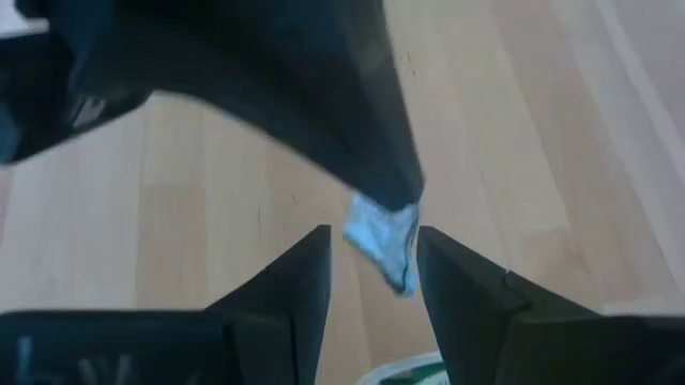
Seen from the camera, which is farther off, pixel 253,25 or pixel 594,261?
Pixel 594,261
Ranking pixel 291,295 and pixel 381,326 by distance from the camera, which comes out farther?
Pixel 381,326
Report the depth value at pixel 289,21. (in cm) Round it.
About 7cm
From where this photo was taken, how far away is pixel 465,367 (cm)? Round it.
About 8cm
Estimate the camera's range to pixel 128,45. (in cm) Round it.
About 7cm
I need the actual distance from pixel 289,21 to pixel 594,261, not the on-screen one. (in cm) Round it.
About 24cm
